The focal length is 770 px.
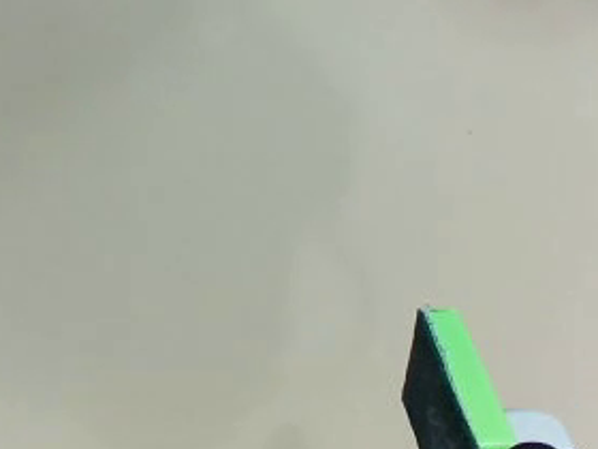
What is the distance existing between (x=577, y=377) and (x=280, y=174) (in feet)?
0.563

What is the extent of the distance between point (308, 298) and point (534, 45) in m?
0.192

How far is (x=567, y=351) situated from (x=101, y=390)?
213 mm

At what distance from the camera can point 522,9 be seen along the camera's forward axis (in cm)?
41.3

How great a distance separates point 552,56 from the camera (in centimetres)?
40.5

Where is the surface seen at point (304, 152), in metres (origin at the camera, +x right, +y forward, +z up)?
(0.003, 0.359, 0.033)

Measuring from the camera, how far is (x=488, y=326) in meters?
0.350

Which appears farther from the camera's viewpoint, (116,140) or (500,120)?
(500,120)

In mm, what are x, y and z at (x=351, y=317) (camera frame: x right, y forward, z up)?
(23, 339, -41)

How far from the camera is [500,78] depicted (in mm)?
394

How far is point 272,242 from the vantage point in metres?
0.342

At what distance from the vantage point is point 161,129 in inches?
13.77

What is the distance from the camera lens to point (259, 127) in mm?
359

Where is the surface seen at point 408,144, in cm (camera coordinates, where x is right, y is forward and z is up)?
(5.4, 37.1, 3.8)

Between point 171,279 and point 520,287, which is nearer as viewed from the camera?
point 171,279

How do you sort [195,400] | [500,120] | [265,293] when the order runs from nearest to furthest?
[195,400]
[265,293]
[500,120]

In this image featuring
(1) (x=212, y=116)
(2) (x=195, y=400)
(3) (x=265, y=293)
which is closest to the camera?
(2) (x=195, y=400)

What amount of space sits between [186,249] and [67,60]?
0.359 ft

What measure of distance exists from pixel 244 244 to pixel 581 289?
167 mm

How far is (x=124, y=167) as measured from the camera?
0.340 m

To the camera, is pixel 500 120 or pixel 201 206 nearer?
pixel 201 206

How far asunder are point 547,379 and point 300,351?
119 mm

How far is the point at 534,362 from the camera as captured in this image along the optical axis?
0.348 m
